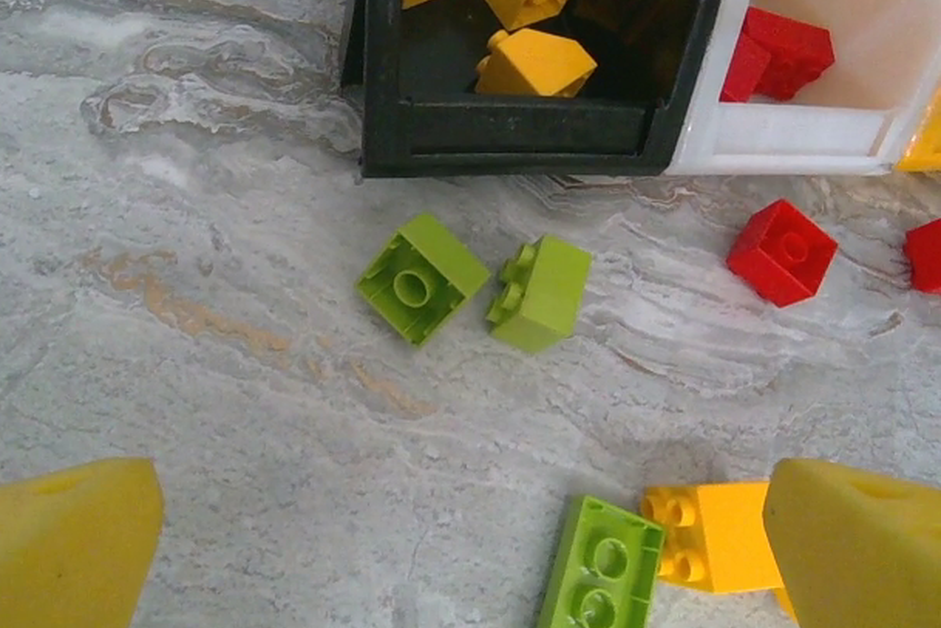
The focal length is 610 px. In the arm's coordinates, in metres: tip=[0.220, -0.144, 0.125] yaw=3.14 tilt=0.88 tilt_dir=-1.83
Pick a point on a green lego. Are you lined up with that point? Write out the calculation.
Green lego: at (424, 276)
Going straight down, the gripper lands at: (360, 506)
Error right in the image ~ 0.012 m
Error up in the image ~ 0.068 m
Image right, in the arm's axes = (cos(yaw), sin(yaw)) = (cos(3.14), sin(3.14)) = (-1.000, 0.002)
Image up, in the arm's axes = (-sin(yaw), cos(yaw)) = (-0.002, -1.000)
Move = error right * image right + error up * image up = 0.012 * (-1.000, 0.002) + 0.068 * (-0.002, -1.000) = (-0.012, -0.068) m
Target = tip + move = (0.220, -0.144) + (-0.012, -0.068) = (0.208, -0.212) m
Length of the move = sqrt((-0.012)**2 + (-0.068)**2) = 0.069 m
Lined up (within 0.02 m)? 0.069 >= 0.02, so no
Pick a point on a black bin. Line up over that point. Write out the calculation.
Black bin: at (640, 13)
Going straight down, the gripper lands at: (360, 506)
Error right in the image ~ 0.089 m
Error up in the image ~ 0.176 m
Image right, in the arm's axes = (cos(yaw), sin(yaw)) = (cos(3.14), sin(3.14)) = (-1.000, 0.002)
Image up, in the arm's axes = (-sin(yaw), cos(yaw)) = (-0.002, -1.000)
Move = error right * image right + error up * image up = 0.089 * (-1.000, 0.002) + 0.176 * (-0.002, -1.000) = (-0.089, -0.176) m
Target = tip + move = (0.220, -0.144) + (-0.089, -0.176) = (0.131, -0.320) m
Length of the move = sqrt((-0.089)**2 + (-0.176)**2) = 0.197 m
Lined up already (within 0.02 m)? 0.197 >= 0.02, so no
